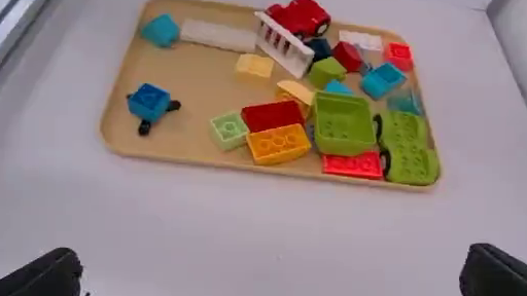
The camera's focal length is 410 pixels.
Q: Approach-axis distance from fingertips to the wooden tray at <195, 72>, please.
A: about 402 mm
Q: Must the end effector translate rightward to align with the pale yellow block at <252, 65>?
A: no
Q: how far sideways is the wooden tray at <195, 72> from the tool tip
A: 96 mm left
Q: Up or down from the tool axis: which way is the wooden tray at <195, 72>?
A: down
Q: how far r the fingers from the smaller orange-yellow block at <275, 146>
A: about 327 mm
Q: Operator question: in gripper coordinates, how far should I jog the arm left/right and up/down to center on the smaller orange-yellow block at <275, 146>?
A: 2 mm right and 135 mm down
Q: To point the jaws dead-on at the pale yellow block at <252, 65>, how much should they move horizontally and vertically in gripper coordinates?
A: 25 mm left and 82 mm down
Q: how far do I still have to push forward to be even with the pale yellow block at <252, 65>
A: about 405 mm
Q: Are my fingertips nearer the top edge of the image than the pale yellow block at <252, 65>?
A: no
